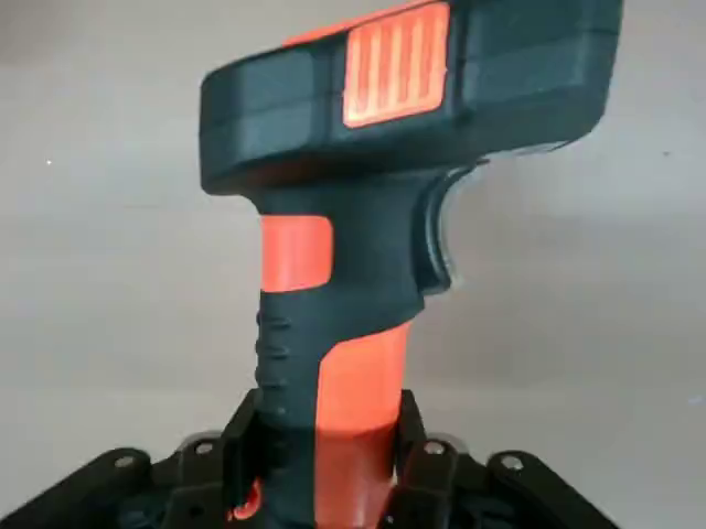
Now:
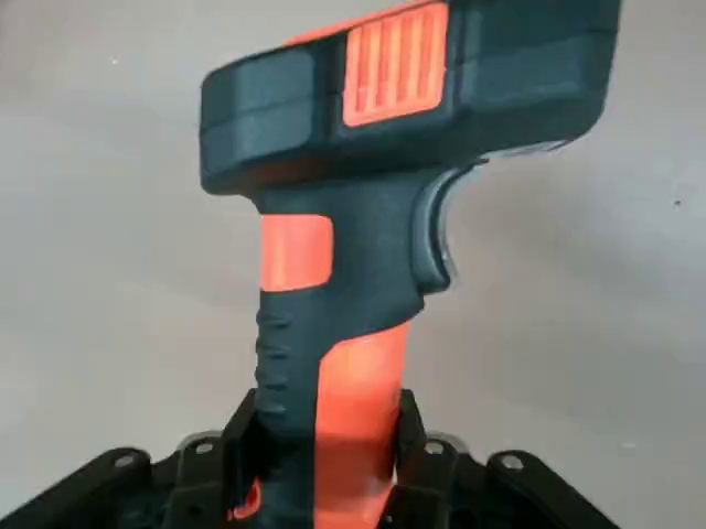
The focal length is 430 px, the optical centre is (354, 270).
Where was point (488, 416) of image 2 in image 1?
[546, 417]
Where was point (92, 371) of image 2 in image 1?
hidden
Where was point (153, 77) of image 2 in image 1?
[98, 164]
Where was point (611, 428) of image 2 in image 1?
[667, 391]
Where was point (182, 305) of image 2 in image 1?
[189, 402]
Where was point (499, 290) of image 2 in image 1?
[522, 287]
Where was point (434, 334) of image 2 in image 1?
[469, 351]
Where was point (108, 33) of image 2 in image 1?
[34, 129]
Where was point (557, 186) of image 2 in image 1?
[549, 170]
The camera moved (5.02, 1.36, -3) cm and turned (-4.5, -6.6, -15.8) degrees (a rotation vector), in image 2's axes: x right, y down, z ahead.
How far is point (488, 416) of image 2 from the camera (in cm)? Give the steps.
Match in image 1: (546, 417)
Lens distortion: small
Without the rotation = (546, 417) rotated by (4.5, 6.6, 15.8) degrees = (556, 442)
Shift in x = 556 - 488 = 68 px
Pixels from centre = 556 - 354 = 202 px
Depth = (focal length * move right - pixels from centre * move ahead) / shift = (430 * 5.02 - 202 * (-3)) / 68 = (2158.6 - (-606)) / 68 = 2764.6 / 68 = 40.7 cm
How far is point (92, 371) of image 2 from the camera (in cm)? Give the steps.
Match in image 1: hidden, so can't triangulate
Depth by eye ≈ 48.5 cm
